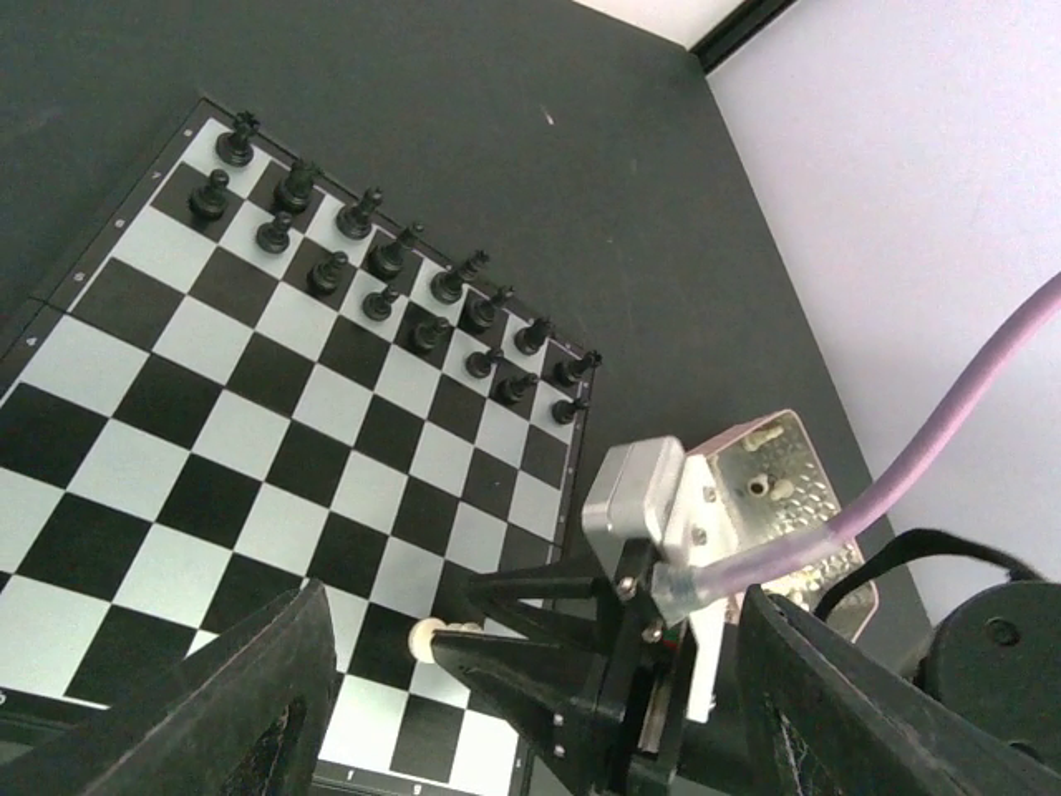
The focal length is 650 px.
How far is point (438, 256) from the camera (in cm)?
38.6
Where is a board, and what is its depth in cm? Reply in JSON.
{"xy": [222, 440], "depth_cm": 27.5}
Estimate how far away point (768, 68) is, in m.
0.758
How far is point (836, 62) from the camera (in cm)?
70.4
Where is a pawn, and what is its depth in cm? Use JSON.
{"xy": [208, 199], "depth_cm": 29.8}
